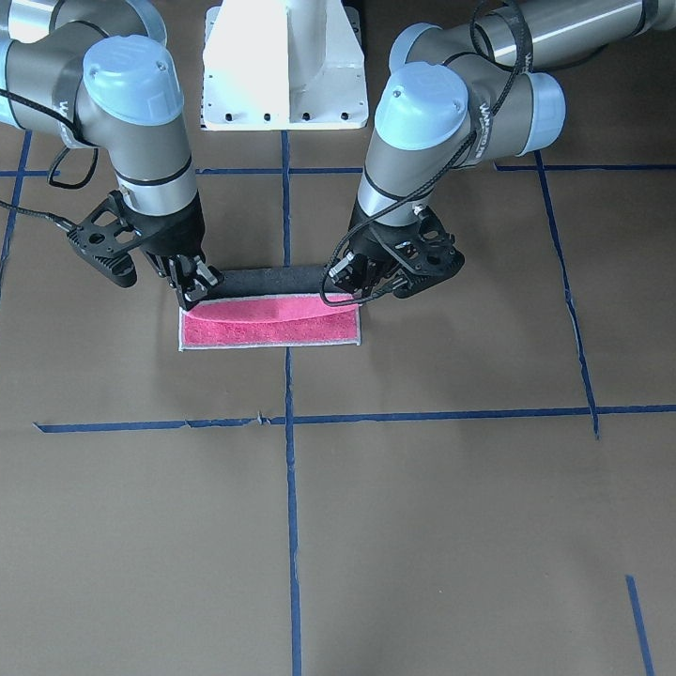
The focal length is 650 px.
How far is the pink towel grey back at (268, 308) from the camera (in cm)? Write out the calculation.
Opposite edges: (268, 267), (269, 350)
Real size ≈ 11.8 cm
Apparent size = √((269 - 268)² + (350 - 267)²) = 83 px
Distance = focal length · real size / apparent size = 650 · 11.8 / 83 = 92.4 cm
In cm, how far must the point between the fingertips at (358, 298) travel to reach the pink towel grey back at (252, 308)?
14.3
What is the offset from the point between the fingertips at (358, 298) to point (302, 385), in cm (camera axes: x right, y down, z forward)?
-7.3, 11.5, -0.8
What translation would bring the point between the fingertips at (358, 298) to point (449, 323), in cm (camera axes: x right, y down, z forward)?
12.8, 3.2, 4.2
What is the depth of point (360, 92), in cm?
105.3
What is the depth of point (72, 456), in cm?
80.4
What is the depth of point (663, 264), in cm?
95.6
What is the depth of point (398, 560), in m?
0.77
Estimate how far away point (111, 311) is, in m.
0.89
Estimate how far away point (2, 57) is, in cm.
57.0
